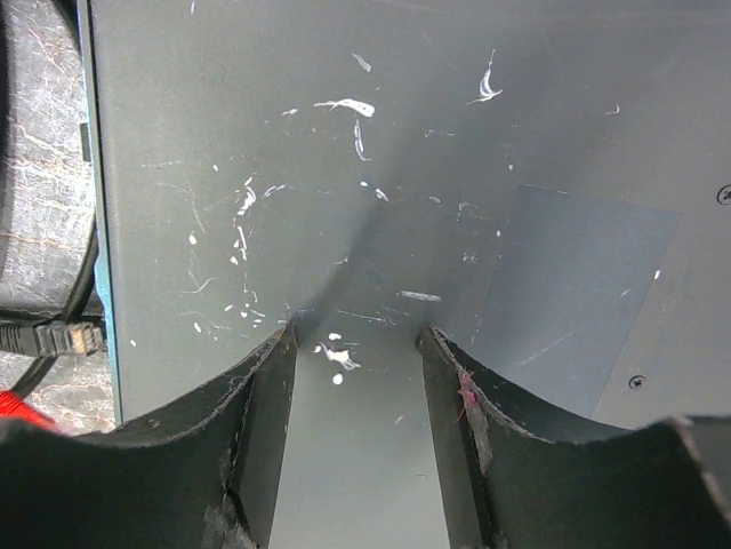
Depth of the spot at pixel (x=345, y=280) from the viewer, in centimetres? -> Estimated at 14.5 centimetres.
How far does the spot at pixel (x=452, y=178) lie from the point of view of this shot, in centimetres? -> 13.2 centimetres from the camera.
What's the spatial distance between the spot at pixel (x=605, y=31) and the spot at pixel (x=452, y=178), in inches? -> I'd say 2.1 inches.
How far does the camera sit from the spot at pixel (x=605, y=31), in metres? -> Approximately 0.116 metres.
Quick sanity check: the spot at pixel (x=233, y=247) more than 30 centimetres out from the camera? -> no
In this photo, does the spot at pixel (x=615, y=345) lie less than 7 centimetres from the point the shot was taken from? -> no
